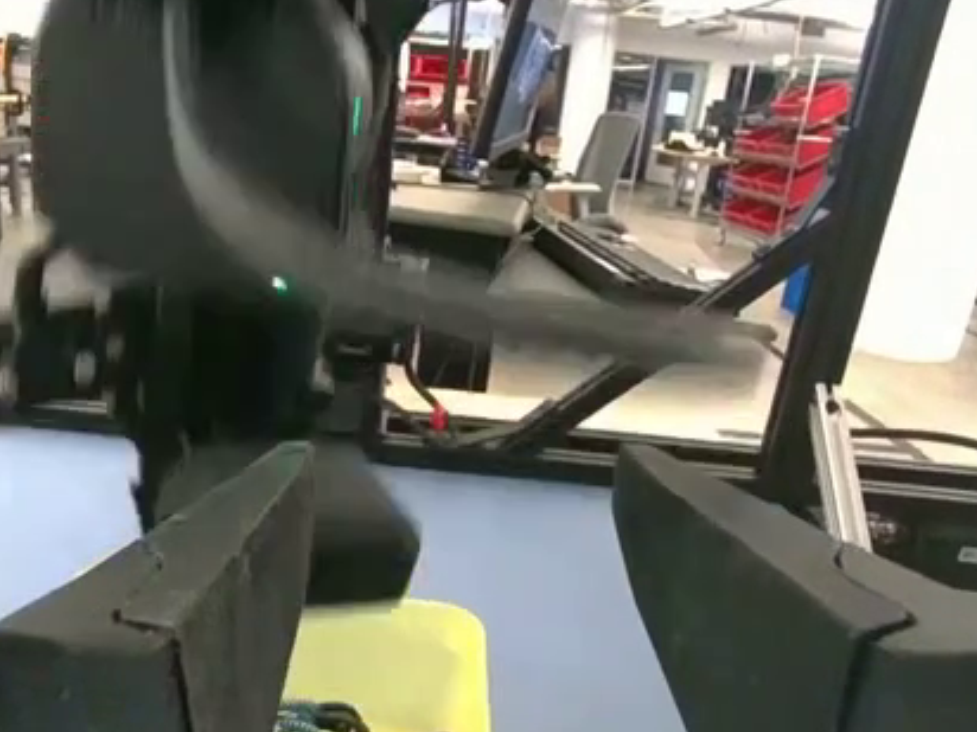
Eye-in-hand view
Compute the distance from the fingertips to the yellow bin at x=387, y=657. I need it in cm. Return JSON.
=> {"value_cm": 28.1}
